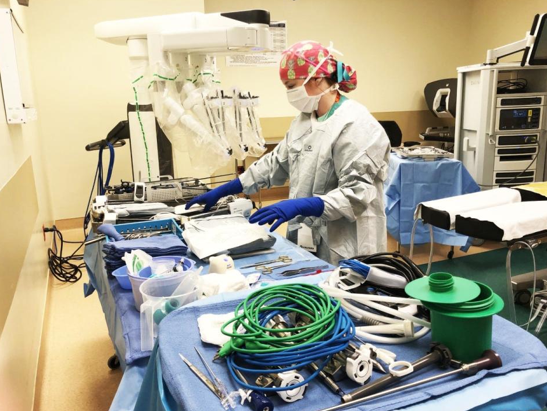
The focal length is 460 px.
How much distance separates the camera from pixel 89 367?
242cm

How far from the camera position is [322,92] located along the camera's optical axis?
198 centimetres

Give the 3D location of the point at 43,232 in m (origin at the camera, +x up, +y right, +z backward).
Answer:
(-0.20, -1.72, -3.41)

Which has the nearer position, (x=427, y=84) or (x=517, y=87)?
(x=517, y=87)

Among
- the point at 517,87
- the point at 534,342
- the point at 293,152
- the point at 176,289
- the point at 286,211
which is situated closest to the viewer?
the point at 534,342

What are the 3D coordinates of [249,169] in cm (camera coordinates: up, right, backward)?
(18, -12, -231)

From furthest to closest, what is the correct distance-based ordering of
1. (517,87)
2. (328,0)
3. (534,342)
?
(328,0)
(517,87)
(534,342)

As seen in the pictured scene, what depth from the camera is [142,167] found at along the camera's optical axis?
2.71 metres

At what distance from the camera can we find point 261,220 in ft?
5.86

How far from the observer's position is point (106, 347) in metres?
2.60

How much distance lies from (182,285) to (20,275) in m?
1.21

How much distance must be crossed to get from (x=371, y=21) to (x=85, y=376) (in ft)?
17.0

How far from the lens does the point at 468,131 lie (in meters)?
4.12

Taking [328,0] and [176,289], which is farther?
[328,0]

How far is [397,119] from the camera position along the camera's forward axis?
6.10m

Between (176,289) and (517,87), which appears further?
(517,87)

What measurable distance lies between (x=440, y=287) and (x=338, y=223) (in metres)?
1.11

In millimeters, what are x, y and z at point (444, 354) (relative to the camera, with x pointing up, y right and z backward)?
(-279, 321, -854)

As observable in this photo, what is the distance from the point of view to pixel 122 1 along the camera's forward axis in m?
4.24

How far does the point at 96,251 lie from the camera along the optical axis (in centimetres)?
195

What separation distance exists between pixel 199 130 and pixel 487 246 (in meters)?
2.97

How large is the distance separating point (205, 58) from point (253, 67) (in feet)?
9.66

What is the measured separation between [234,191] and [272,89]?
355 cm
